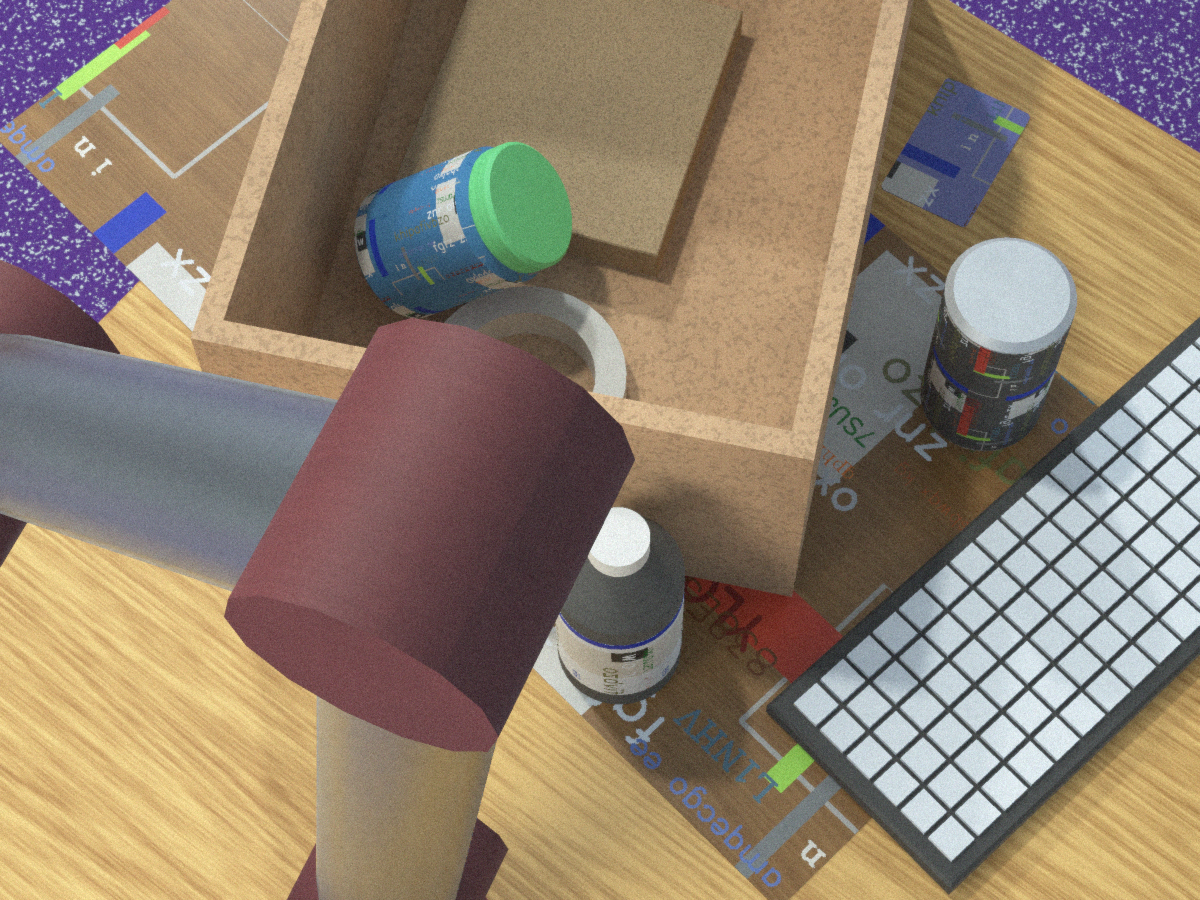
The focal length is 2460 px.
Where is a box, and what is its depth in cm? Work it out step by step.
Pixel: (587, 106)
Edge pixels: (443, 58), (700, 147)
Size in pixels = √((700 - 443)² + (147 - 58)²) = 272 px
Actual size ≈ 15.7 cm
Distance = focal length · actual size / size in pixels = 2460 · 15.7 / 272 = 142.0 cm
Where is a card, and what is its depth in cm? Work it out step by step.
Pixel: (955, 152)
Edge pixels: (916, 128), (996, 175)
Size in pixels = √((996 - 916)² + (175 - 128)²) = 93 px
Actual size ≈ 5.3 cm
Distance = focal length · actual size / size in pixels = 2460 · 5.3 / 93 = 140.2 cm
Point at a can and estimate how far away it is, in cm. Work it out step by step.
Pixel: (997, 343)
Edge pixels: (934, 329), (1058, 359)
Size in pixels = √((1058 - 934)² + (359 - 329)²) = 128 px
Actual size ≈ 6.3 cm
Distance = focal length · actual size / size in pixels = 2460 · 6.3 / 128 = 121.1 cm
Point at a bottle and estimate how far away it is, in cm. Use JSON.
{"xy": [624, 612], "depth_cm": 116.6}
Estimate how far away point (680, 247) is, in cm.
137.4
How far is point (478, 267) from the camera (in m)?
1.277
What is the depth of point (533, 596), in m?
0.607
